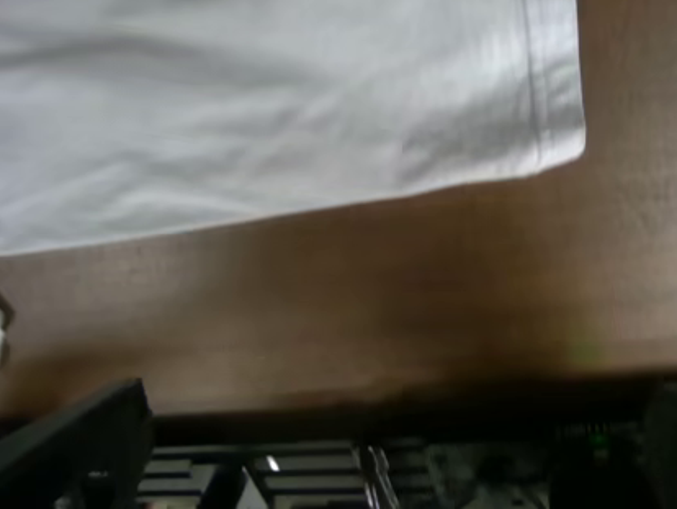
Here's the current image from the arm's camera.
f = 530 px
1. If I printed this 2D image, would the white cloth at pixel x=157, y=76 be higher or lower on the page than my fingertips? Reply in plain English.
In the 2D image, the white cloth at pixel x=157, y=76 appears higher than the fingertips.
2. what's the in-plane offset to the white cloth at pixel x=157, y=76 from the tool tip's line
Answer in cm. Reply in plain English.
Aligning the claw with the white cloth at pixel x=157, y=76 in the gripper's own frame takes 11.9 cm left and 2.4 cm up.
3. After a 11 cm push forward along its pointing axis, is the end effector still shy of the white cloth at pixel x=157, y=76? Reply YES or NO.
YES
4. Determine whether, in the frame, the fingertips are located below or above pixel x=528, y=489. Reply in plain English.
The fingertips appear above pixel x=528, y=489 in the frame.
